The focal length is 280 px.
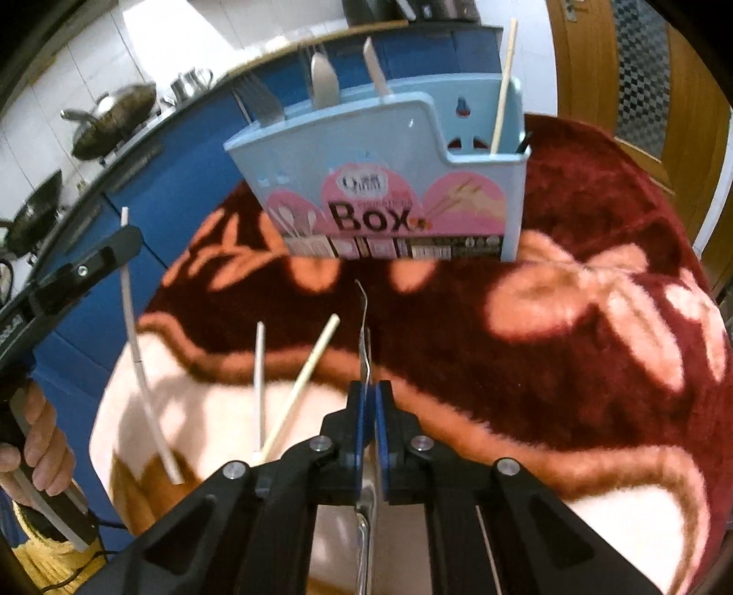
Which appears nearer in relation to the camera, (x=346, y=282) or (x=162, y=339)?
(x=346, y=282)

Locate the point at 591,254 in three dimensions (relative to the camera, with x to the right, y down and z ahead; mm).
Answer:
(173, -49, 162)

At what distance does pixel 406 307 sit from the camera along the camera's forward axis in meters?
0.16

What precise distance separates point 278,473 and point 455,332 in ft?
0.37

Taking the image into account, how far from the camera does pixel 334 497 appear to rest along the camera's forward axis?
6.4cm

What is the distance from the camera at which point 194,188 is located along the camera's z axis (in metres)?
0.52

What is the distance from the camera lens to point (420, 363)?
0.14m

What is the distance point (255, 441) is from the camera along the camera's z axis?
0.14 m

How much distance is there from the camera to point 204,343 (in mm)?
199

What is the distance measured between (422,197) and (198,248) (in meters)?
0.31

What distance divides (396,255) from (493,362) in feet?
0.33

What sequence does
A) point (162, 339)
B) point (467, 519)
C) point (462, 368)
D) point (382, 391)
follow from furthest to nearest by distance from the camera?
point (162, 339) → point (462, 368) → point (382, 391) → point (467, 519)

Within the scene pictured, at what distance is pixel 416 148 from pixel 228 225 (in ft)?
0.89

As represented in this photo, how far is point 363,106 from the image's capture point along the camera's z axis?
106 mm

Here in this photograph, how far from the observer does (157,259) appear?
0.55 m

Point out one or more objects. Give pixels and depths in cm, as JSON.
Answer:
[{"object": "blue box", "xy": [403, 202], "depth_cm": 15.1}]

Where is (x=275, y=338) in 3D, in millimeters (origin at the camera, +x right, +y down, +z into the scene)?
(-60, 14, 177)

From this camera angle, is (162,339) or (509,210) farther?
(162,339)
